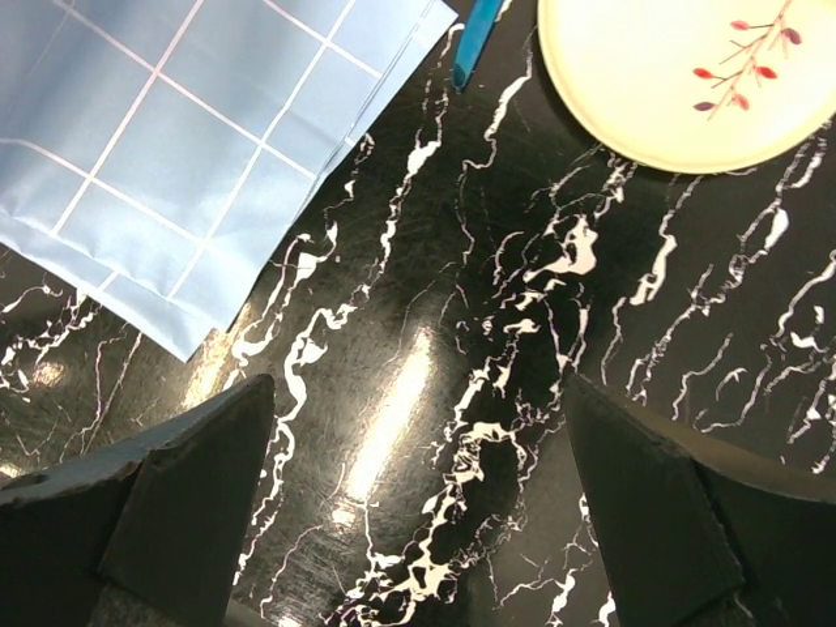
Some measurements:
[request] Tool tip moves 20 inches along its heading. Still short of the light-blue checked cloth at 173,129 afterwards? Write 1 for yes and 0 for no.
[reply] 0
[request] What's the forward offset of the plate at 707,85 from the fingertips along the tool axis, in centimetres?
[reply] about 24.4 centimetres
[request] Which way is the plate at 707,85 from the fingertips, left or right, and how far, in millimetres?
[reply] right: 186 millimetres
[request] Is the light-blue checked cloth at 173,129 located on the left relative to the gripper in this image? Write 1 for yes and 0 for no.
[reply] 1
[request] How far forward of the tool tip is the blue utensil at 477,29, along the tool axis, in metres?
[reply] about 0.285 metres
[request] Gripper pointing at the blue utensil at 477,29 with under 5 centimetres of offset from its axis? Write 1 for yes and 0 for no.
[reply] 1
